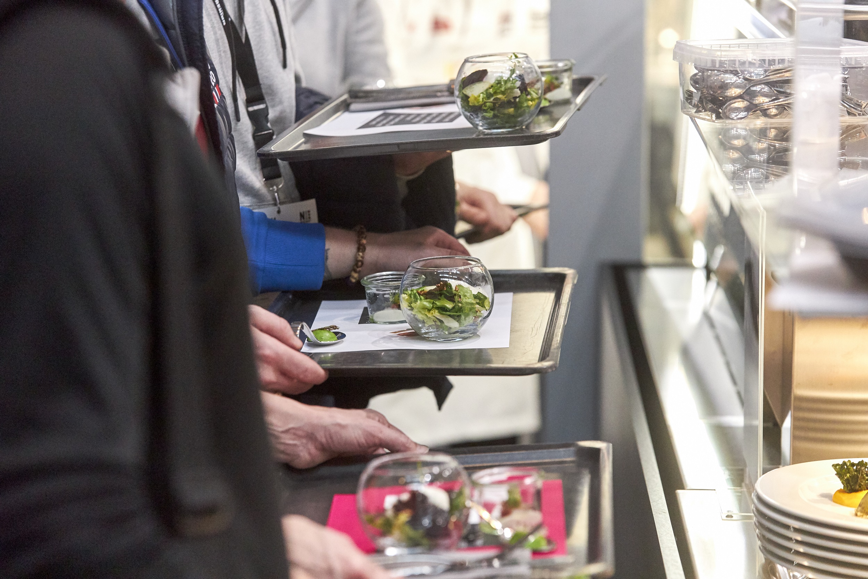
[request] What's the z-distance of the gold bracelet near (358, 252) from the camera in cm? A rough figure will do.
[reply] 166
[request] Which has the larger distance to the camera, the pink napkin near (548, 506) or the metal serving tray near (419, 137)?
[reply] metal serving tray
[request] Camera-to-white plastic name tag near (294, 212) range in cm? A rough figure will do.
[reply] 172
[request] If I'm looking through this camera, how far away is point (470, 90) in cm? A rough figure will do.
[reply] 155
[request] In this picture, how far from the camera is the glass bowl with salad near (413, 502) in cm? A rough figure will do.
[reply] 119
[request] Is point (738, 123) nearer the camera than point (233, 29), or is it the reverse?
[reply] point (738, 123)
